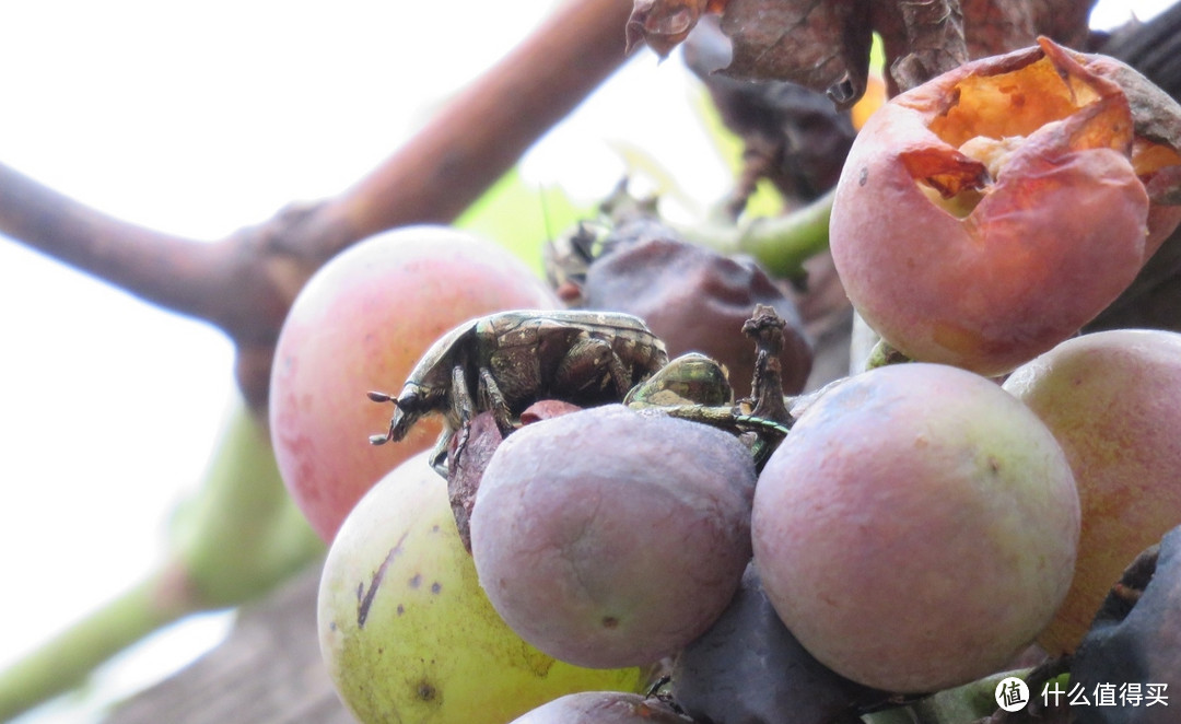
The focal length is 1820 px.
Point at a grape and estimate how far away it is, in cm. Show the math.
Position in the image: (991, 209)
Edge pixels: (875, 329), (1113, 84)
Apparent size = sqrt((1113 - 875)**2 + (329 - 84)**2) = 342 px
True size ~ 2.3 cm
Depth = focal length * true size / apparent size = 1820 * 2.3 / 342 = 12.2 cm
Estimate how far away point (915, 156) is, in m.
0.12
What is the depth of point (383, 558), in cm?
14.3
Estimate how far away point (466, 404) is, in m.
0.13
